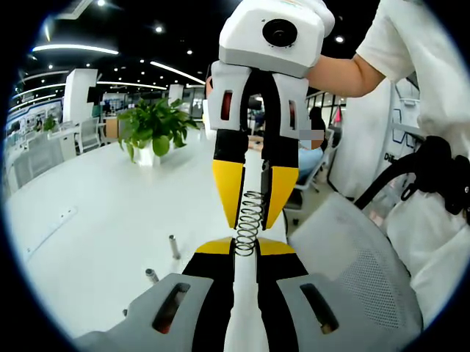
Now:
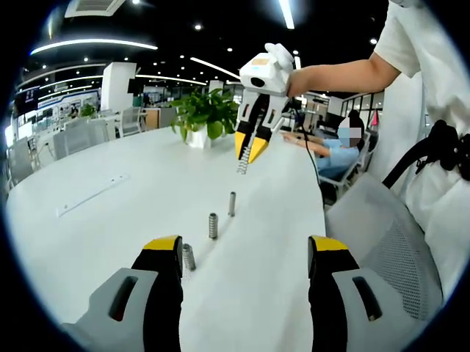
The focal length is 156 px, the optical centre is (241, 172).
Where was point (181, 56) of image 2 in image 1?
[141, 61]
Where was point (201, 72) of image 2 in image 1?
[161, 77]
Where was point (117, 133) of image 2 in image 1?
[76, 147]
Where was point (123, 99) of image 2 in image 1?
[83, 109]
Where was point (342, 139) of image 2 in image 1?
[304, 141]
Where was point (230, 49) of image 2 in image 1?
[190, 52]
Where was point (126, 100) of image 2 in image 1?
[86, 110]
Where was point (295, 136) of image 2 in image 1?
[254, 140]
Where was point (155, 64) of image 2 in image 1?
[116, 69]
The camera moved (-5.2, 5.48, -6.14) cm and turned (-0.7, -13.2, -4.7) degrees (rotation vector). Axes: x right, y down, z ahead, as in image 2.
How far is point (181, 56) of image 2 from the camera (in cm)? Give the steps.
Same point in image 1: (141, 61)
Lens distortion: too large to triangulate
Depth by eye ≈ 400.4 cm
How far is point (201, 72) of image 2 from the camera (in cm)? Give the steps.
Same point in image 1: (161, 77)
Lens distortion: too large to triangulate
Depth by eye ≈ 541.5 cm
